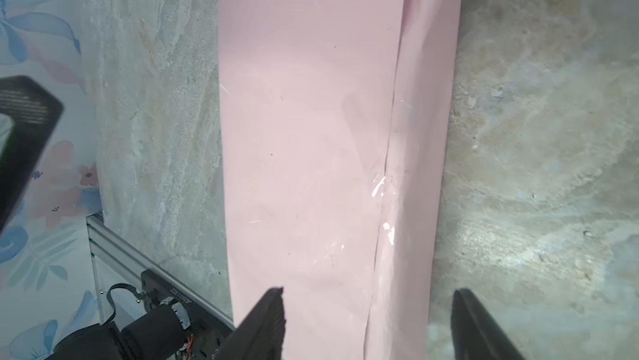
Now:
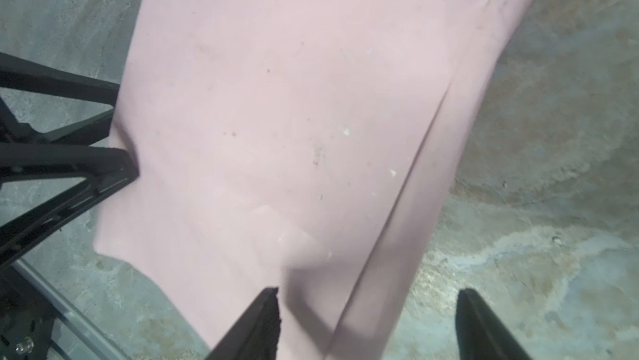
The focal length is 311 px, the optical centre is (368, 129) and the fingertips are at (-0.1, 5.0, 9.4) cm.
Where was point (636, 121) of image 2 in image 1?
[633, 127]
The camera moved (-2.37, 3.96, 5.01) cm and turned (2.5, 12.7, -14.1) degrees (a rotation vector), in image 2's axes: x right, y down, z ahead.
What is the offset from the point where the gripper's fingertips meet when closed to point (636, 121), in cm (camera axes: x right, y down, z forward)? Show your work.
Match in image 1: (633, 127)
Lens distortion: small
With the camera's turn undone = (633, 127) rotated by (-2.5, -12.7, 14.1) degrees = (525, 188)
Shift in x = 525 − 636 = -111 px
Pixels from centre = 525 − 368 = 157 px
Depth = (focal length × move right − pixels from centre × move ahead) / shift = (311 × (-2.37) − 157 × 5.01) / (-111) = (-737.07 − 786.57) / (-111) = -1523.64 / (-111) = 13.7 cm
Right of the camera = (x − centre x) × depth / focal length = (636 − 368) × 13.7 / 311 = 11.8 cm
Down from the camera = (y − centre y) × depth / focal length = (121 − 129) × 13.7 / 311 = -0.4 cm
Offset = (right, down, depth) − fingertips = (11.8, -0.4, 13.7) − (-0.1, 5.0, 9.4) = (11.9, -5.4, 4.3) cm
Between the fingers? no
